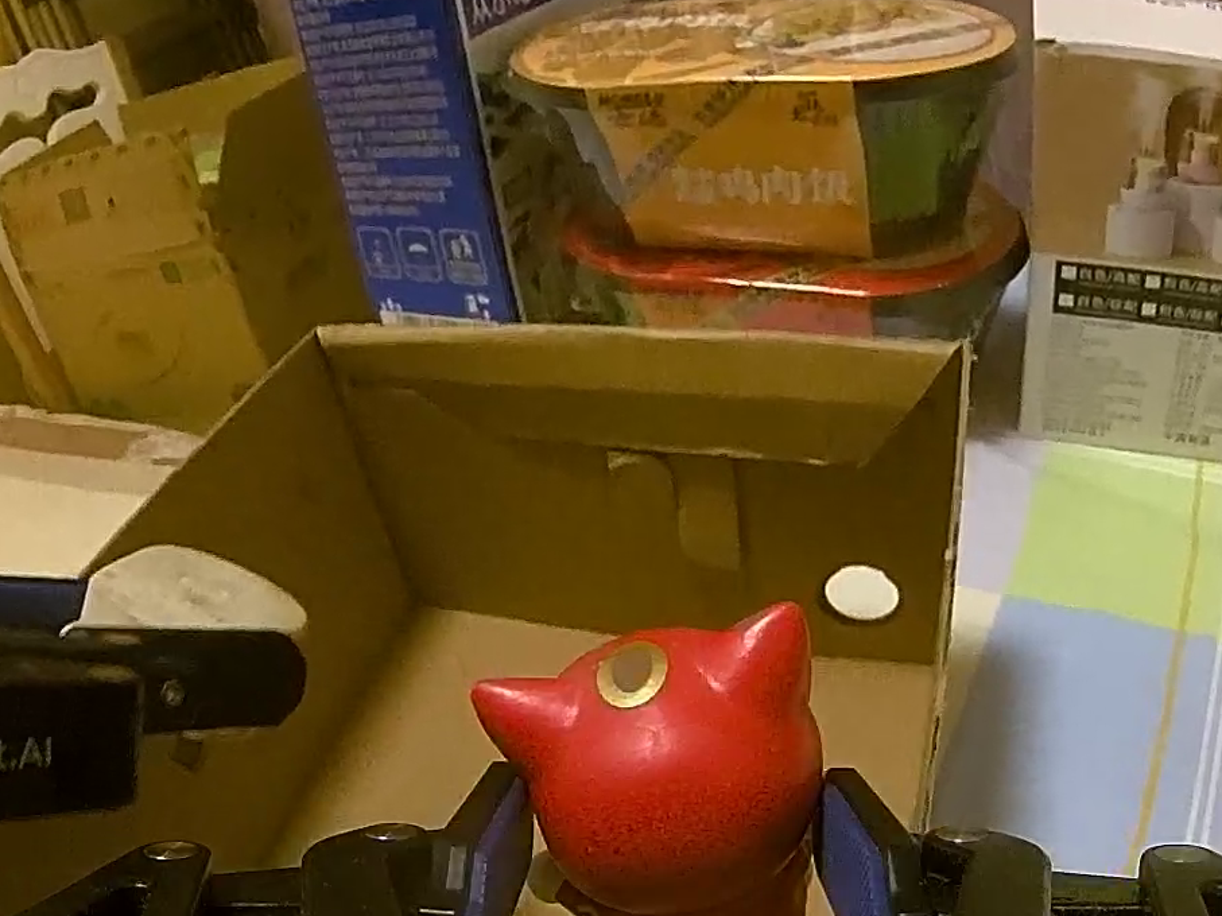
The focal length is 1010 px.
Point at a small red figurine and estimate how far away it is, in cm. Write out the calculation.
Position in the image: (664, 761)
Edge pixels: (555, 863), (821, 780)
Span in the image = √((821 - 555)² + (863 - 780)²) = 279 px
Real span ≈ 3.7 cm
Depth = focal length · real span / span in the image = 1010 · 3.7 / 279 = 13.4 cm
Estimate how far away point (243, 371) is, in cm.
106.8
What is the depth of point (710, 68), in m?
0.34
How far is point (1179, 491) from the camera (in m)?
0.39
